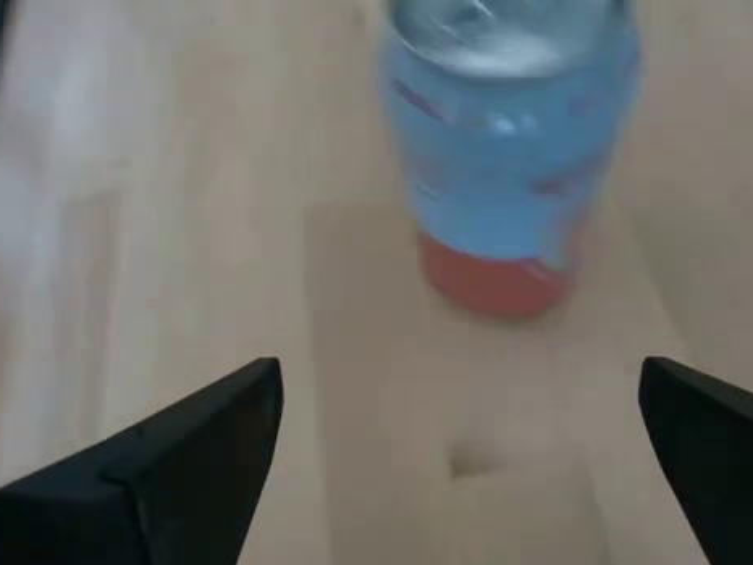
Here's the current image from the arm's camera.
Prompt: Would the gripper have to move left or right to meet the canned beverage located at [511, 71]?
Response: right

Prompt: I need the approach-axis distance from the fingertips to the canned beverage located at [511, 71]. Use centimetres. Leave out the unit.
Response: 3.3

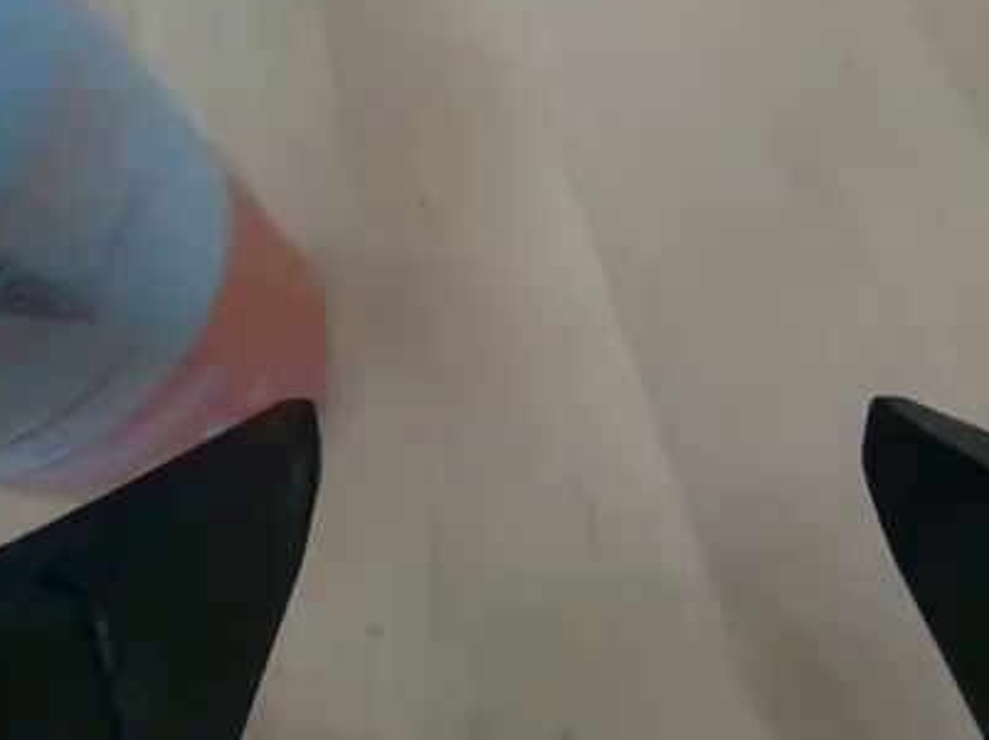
Prompt: Would the gripper have to move left or right to meet the canned beverage located at [25, 297]?
Response: left

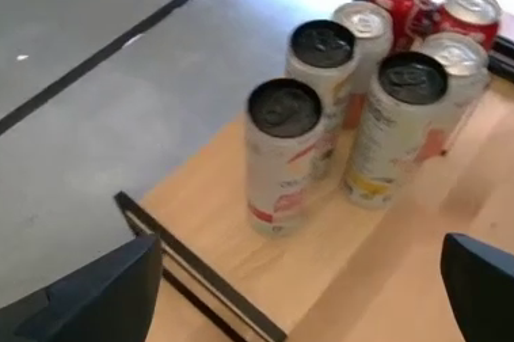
Prompt: Would the gripper have to move left or right to meet the canned beverage located at [410, 80]?
Response: right

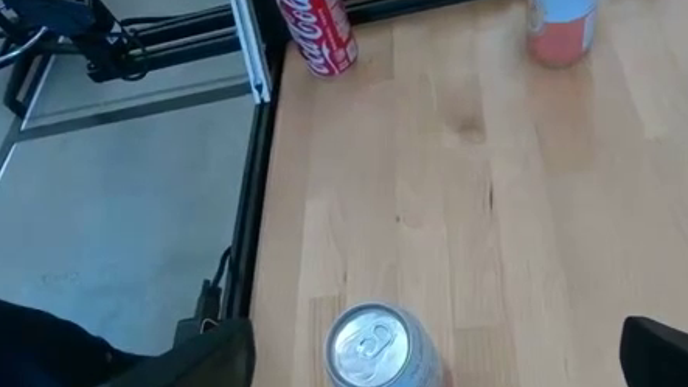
Prompt: Would the gripper have to move left or right to meet the canned beverage located at [389, 375]?
Response: left

